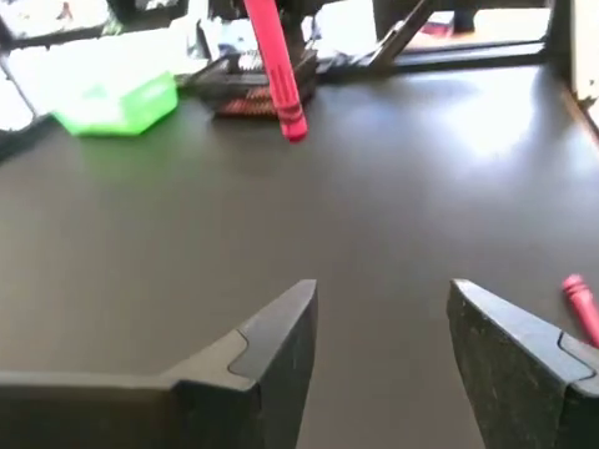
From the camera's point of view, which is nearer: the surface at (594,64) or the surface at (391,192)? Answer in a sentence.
Between the surface at (594,64) and the surface at (391,192), the one more in the foreground is the surface at (391,192).
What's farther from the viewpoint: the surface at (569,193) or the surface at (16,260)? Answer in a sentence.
Of the surface at (569,193) and the surface at (16,260), the one sitting further away is the surface at (16,260).
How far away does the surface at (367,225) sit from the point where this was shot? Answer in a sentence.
Seen from the camera, the surface at (367,225) lies at a depth of 0.311 metres.
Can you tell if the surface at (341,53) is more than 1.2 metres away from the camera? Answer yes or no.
no
